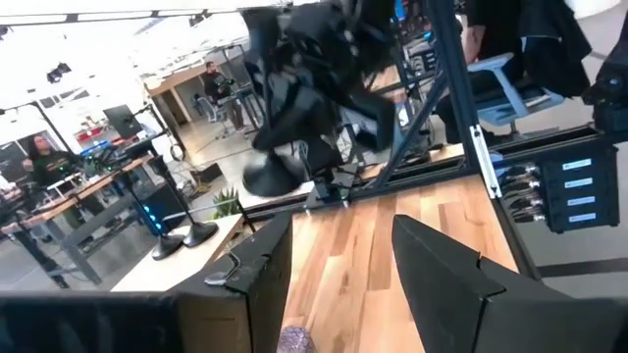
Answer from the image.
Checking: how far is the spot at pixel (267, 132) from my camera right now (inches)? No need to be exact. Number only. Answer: 12
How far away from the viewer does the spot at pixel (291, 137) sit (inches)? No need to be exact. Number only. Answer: 12
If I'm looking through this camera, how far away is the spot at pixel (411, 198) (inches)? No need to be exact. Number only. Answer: 29
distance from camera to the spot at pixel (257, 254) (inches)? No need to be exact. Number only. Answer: 3
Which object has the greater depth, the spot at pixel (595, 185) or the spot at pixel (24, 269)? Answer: spot at pixel (24, 269)
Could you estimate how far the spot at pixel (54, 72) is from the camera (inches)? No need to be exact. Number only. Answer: 141
